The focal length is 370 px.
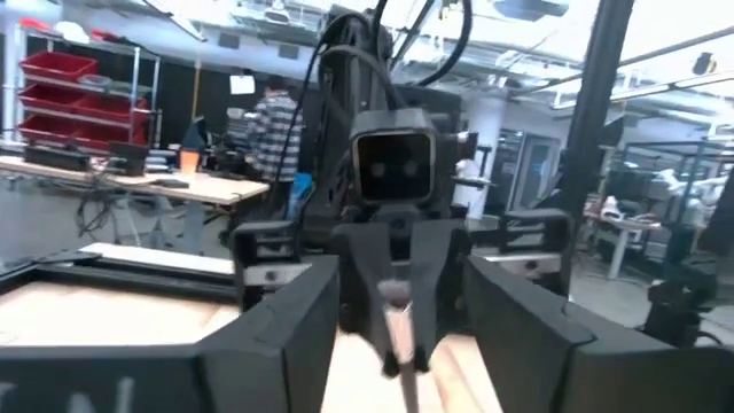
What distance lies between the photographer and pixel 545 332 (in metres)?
0.06

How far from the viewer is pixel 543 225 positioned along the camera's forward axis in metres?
0.20

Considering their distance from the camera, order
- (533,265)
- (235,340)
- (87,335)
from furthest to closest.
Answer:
(87,335) > (533,265) > (235,340)

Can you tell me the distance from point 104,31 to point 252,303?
517.6cm

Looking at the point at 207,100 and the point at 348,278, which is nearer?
the point at 348,278

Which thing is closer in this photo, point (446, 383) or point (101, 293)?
point (446, 383)

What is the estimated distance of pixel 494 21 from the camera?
3.82 m

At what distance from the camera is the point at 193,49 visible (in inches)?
166.88

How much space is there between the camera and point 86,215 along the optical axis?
5.395ft

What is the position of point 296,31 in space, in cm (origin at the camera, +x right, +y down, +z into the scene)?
(-88.4, -213.8, 443.6)

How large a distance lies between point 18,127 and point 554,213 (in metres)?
4.92

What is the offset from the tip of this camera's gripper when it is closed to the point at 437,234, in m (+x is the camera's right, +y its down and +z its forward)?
(0.024, -0.007, 0.077)

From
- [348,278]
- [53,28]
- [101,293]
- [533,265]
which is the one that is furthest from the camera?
[53,28]

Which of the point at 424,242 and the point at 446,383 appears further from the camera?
the point at 446,383

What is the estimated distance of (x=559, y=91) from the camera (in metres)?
4.30

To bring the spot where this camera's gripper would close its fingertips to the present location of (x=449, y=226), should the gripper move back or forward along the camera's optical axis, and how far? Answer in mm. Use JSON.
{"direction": "forward", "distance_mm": 79}

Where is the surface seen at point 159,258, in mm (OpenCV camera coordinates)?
(-355, 83, 623)

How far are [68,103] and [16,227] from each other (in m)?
1.75

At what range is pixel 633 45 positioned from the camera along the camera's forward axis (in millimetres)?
3721

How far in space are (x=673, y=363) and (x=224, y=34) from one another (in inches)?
199.25

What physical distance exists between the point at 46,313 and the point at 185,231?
1.80m

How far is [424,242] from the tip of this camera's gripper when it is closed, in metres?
0.08

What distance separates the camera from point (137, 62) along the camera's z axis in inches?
153.59

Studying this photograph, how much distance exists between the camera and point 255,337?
6.2 cm

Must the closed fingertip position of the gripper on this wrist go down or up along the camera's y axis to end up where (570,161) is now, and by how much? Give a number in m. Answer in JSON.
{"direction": "up", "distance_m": 0.088}

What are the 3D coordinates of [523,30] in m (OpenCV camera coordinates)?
(1.618, -1.890, 3.884)

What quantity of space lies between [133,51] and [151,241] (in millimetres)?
2582
